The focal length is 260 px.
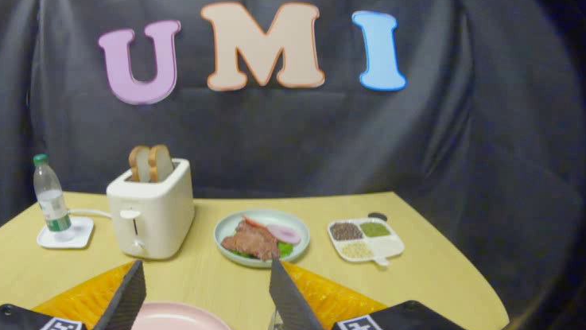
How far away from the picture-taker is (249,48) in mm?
689

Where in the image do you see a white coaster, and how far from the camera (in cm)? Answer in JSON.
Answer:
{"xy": [65, 234], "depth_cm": 39.7}

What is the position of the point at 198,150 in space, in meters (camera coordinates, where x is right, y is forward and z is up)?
(-0.289, 0.763, 0.051)

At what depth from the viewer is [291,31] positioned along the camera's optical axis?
68.9 centimetres

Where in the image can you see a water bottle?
[49,197]

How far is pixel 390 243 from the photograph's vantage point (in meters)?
0.54

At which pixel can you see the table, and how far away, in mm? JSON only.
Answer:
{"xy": [17, 272], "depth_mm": 243}

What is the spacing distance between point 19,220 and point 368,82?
1136 millimetres

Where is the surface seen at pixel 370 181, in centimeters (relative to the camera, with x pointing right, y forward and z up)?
(26.6, 85.8, -6.3)

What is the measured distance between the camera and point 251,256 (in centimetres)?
46.5

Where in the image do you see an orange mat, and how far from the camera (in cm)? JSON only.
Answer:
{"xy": [82, 300], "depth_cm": 6.7}

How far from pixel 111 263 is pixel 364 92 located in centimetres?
83.8

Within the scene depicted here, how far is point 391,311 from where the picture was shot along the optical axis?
8.0cm

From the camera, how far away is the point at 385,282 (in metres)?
0.44

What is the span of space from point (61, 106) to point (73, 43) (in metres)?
0.28

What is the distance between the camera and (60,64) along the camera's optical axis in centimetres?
58.2

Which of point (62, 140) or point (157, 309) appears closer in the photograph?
point (157, 309)

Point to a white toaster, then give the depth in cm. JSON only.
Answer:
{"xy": [149, 216], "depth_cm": 39.0}

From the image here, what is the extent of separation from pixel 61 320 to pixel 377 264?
0.55 m

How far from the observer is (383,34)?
2.350 ft

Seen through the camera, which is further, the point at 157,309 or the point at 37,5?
the point at 37,5

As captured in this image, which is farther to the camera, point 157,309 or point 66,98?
point 66,98
